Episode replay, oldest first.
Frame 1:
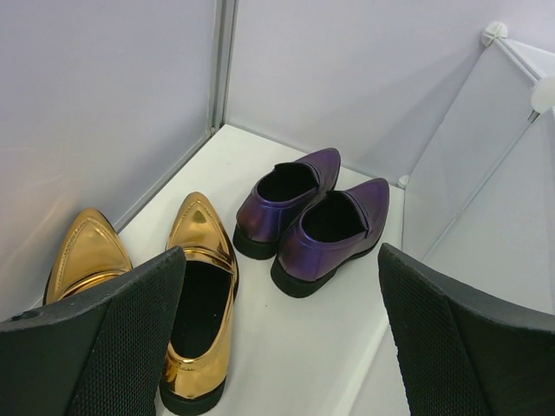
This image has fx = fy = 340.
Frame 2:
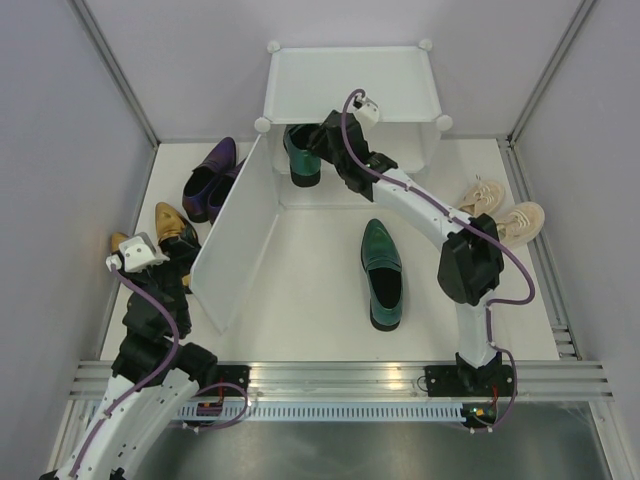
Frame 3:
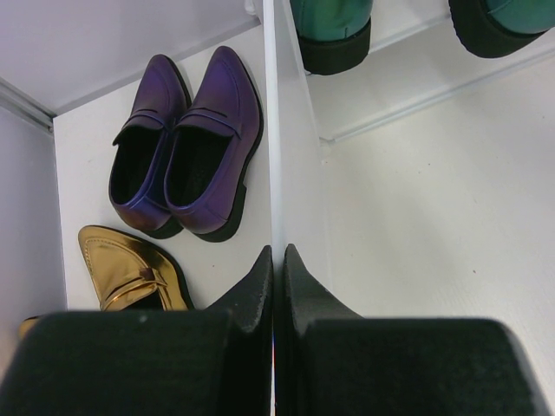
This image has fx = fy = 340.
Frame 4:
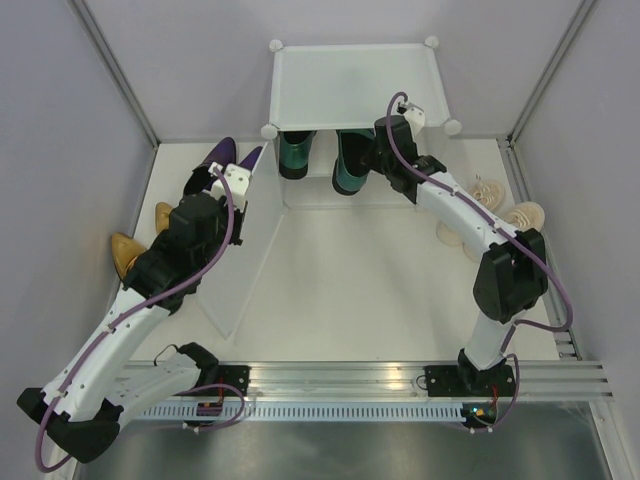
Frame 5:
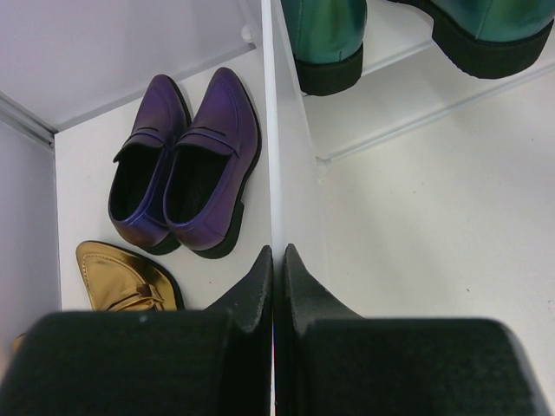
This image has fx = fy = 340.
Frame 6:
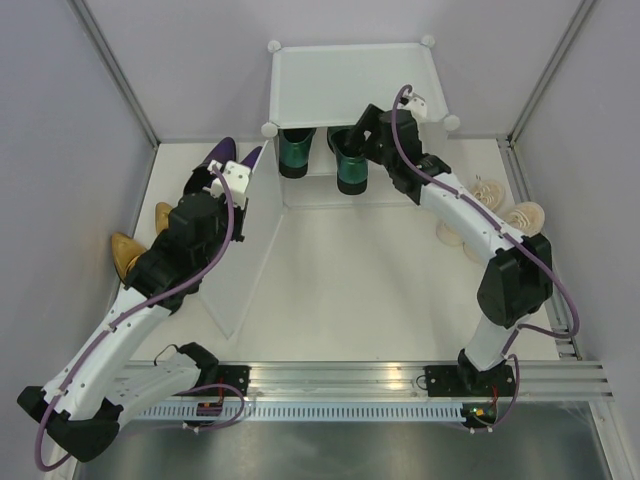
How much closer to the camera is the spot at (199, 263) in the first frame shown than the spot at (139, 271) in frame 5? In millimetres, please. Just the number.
75
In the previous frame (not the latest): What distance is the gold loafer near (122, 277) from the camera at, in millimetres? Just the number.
445
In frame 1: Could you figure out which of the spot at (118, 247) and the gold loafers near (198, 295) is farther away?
spot at (118, 247)
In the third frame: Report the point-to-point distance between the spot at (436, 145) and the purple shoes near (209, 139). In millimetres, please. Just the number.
305
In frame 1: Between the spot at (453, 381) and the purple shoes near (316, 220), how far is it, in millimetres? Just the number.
407
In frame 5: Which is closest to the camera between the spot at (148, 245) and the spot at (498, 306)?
spot at (498, 306)
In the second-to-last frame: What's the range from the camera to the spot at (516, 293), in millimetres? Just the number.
388
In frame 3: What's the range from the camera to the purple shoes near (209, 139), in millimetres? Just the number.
462
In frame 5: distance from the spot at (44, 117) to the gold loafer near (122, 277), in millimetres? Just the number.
394
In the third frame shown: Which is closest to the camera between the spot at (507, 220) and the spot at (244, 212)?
spot at (507, 220)
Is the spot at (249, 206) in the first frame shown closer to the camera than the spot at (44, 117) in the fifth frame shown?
Yes.
